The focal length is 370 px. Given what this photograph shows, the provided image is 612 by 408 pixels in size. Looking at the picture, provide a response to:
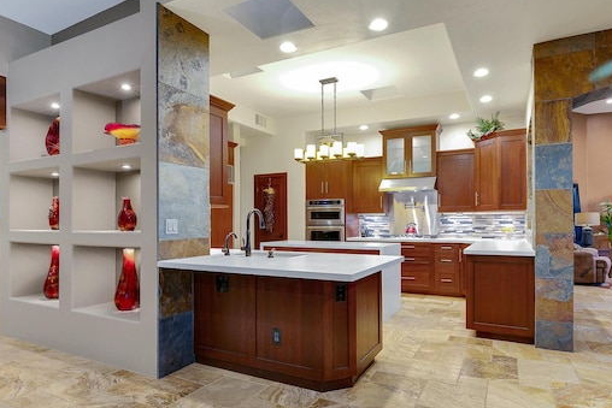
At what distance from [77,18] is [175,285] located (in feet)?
11.4

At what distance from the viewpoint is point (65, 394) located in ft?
8.27

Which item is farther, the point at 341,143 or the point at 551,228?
the point at 341,143

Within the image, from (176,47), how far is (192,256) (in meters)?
1.65

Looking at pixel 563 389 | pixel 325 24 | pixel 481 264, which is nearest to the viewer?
pixel 563 389

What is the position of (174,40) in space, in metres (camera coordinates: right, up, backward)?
(-1.01, 1.26, -2.97)

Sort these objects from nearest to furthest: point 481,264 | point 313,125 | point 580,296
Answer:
point 481,264 < point 580,296 < point 313,125

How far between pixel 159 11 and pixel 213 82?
2.73m

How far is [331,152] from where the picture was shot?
511 cm

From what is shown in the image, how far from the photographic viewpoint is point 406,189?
6.25 meters

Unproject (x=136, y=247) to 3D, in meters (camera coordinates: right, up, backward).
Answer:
(-1.30, -0.34, -2.91)

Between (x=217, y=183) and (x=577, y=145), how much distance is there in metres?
8.09

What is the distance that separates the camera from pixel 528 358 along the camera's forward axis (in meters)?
3.06

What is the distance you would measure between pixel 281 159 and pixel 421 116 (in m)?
2.74

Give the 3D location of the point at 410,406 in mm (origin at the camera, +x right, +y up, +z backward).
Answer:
(660, -1278, -2264)

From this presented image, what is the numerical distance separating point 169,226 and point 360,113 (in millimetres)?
4581

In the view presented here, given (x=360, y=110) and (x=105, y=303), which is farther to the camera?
(x=360, y=110)

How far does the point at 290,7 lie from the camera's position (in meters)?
3.09

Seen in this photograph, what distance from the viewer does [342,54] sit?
4.47 m

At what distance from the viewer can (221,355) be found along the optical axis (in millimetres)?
2903

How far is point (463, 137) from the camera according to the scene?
6.44m

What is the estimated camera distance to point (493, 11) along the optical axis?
113 inches

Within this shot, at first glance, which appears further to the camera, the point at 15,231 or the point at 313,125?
the point at 313,125
